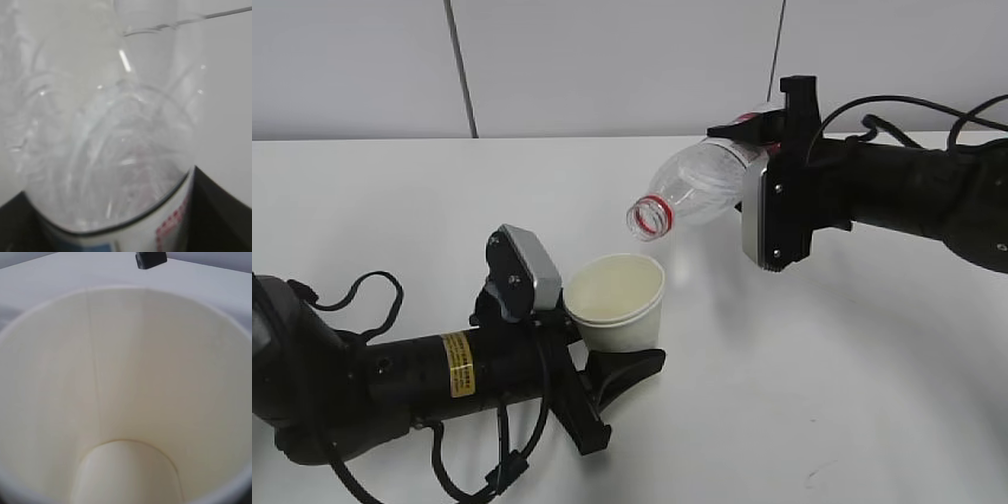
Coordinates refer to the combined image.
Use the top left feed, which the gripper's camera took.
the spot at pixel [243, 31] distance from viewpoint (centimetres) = 35.1
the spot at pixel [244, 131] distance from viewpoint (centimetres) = 34.2
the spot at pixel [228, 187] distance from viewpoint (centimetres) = 33.7
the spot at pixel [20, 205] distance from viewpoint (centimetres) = 8.2
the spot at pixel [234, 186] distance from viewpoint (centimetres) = 33.8
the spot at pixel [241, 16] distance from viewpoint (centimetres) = 35.2
